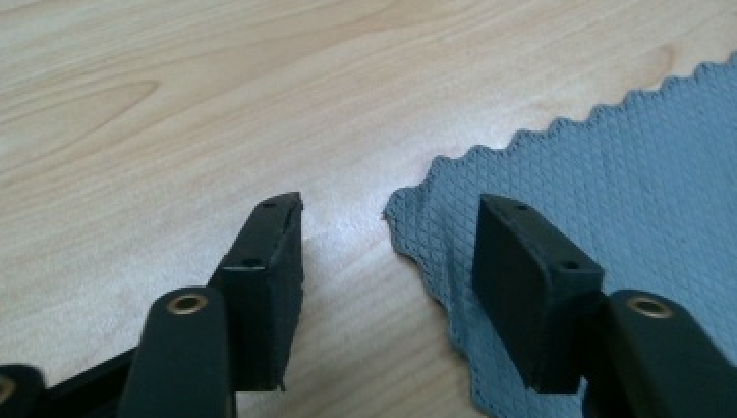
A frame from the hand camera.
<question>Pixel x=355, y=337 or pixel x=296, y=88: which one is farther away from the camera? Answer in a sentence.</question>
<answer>Pixel x=296, y=88 is further away.</answer>
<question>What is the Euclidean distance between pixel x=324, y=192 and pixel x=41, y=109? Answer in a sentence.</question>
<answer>That's roughly 9.0 cm.</answer>
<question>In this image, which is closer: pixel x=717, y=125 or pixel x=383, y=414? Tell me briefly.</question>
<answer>Looks like pixel x=383, y=414.</answer>
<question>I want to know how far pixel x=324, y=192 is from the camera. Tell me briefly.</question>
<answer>Roughly 11.9 cm from the viewpoint.</answer>
